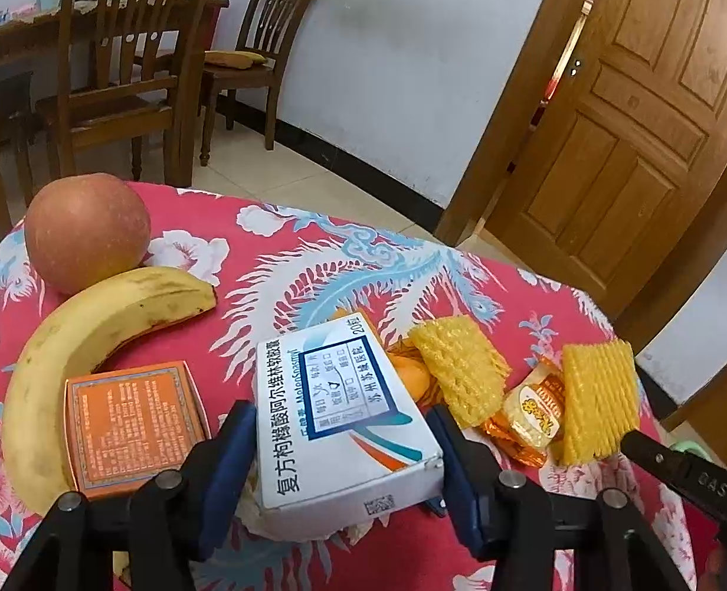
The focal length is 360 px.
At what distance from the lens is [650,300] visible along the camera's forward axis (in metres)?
1.094

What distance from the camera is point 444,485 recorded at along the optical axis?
0.303 ft

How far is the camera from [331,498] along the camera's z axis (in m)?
0.083

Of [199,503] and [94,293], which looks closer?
[199,503]

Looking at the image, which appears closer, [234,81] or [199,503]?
[199,503]

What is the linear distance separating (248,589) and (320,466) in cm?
7.3

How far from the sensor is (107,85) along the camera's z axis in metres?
0.604

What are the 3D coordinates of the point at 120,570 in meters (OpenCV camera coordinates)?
(-0.085, 0.096, 0.078)

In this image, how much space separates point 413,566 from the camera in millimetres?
125

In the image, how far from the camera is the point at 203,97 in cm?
122.3

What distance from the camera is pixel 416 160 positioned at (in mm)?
1412

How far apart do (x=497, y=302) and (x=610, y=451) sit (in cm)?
15.3

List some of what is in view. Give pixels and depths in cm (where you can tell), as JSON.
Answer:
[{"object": "door", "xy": [638, 120]}, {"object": "red flowered tablecloth", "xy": [290, 280], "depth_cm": 23.1}, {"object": "apple", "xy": [86, 232], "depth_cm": 13.4}, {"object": "orange candy wrapper", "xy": [529, 415], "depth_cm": 18.2}, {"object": "banana", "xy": [77, 350], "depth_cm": 11.6}, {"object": "orange box", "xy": [133, 427], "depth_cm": 9.3}]

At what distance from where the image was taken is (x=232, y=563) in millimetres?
106

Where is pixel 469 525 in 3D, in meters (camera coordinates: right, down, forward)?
(0.025, 0.052, 0.069)

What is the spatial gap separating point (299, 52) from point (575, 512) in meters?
1.861

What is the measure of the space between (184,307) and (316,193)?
54.73 inches

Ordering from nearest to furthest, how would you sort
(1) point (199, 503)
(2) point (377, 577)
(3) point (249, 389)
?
(1) point (199, 503) → (2) point (377, 577) → (3) point (249, 389)
